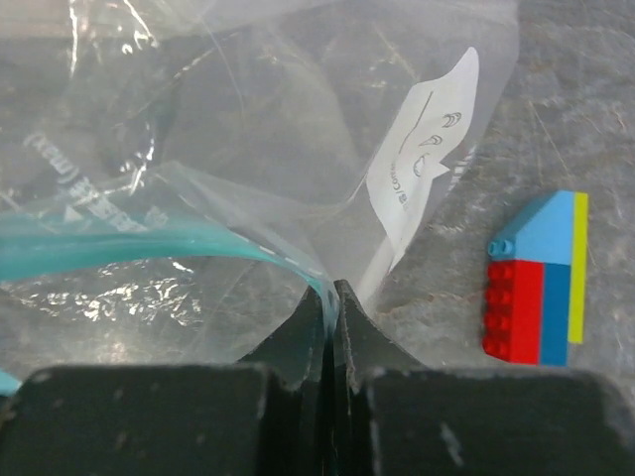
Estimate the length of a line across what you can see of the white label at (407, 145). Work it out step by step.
Physical size ~ 4.1 cm
Edges: (387, 135), (439, 162)
Size in the image = sqrt((439 - 387)**2 + (162 - 135)**2) = 59 px
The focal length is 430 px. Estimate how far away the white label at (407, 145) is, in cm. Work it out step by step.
Depth = focal length * physical size / size in the image = 430 * 4.1 / 59 = 29.9 cm
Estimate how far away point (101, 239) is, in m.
0.26
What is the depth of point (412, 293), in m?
0.29
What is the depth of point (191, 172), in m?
0.28
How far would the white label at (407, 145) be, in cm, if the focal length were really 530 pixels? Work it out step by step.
Depth = focal length * physical size / size in the image = 530 * 4.1 / 59 = 36.8 cm
